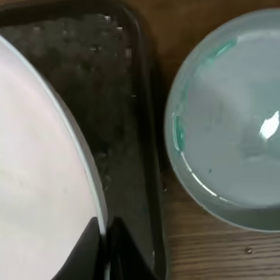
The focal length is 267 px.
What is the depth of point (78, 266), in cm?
6.0
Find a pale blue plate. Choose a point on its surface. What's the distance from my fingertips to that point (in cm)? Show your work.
Where the fingertips would meet: pixel (106, 229), depth ≈ 9.5 cm
Pale blue plate: pixel (261, 144), depth ≈ 24.4 cm
Forward = object depth - fingertip depth = 24.4 - 9.5 = 14.9 cm
Right of the fingertips ≈ 14.3 cm
Down from the fingertips ≈ -2.2 cm
Total distance = √(forward² + right² + down²) = √(14.9² + 14.3² + (-2.2)²) = 20.8 cm
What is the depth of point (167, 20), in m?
0.25
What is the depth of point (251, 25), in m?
0.23
